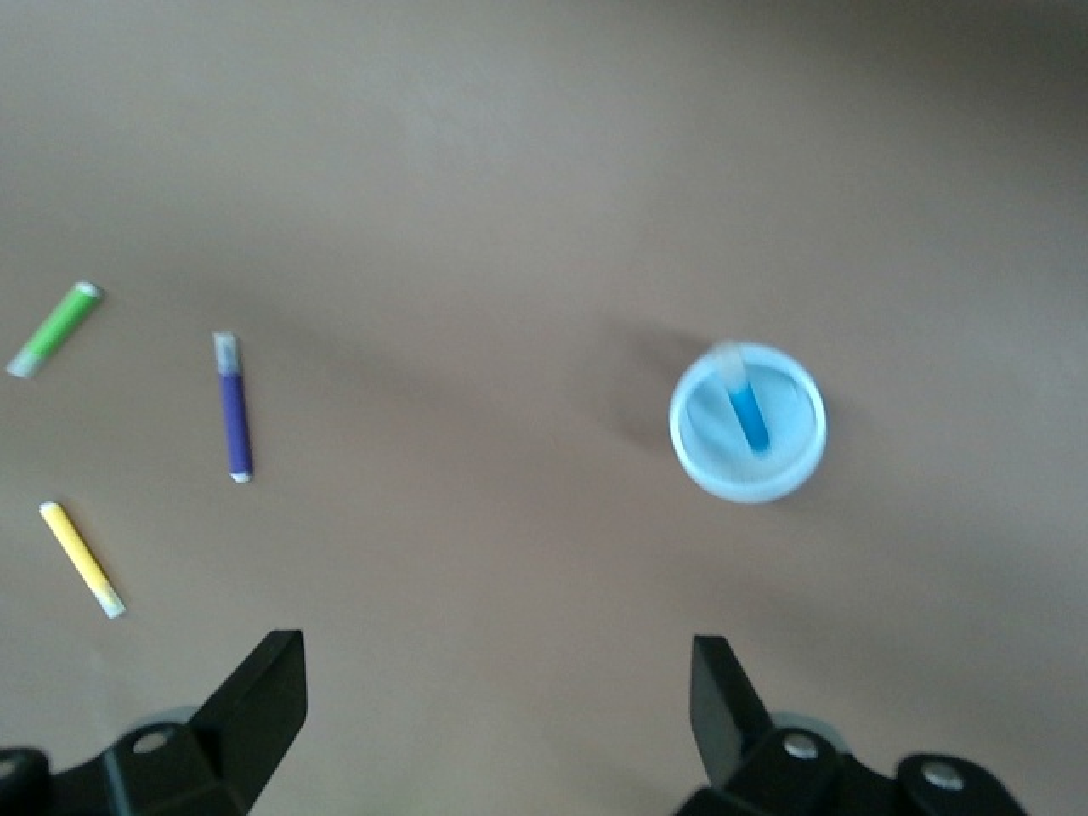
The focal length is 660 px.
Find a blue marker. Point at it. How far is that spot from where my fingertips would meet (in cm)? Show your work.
Where the fingertips would meet: pixel (504, 650), depth ≈ 16.4 cm
Blue marker: pixel (228, 364), depth ≈ 57.6 cm
Ahead = object depth − fingertip depth = 57.6 − 16.4 = 41.2 cm
Right of the fingertips ≈ -27.0 cm
Down from the fingertips ≈ -10.0 cm
Straight-line distance = √(ahead² + right² + down²) = √(41.2² + (-27.0)² + (-10.0)²) = 50.3 cm
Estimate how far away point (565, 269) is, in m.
0.498
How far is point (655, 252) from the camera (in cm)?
48.0
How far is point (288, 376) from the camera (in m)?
0.572
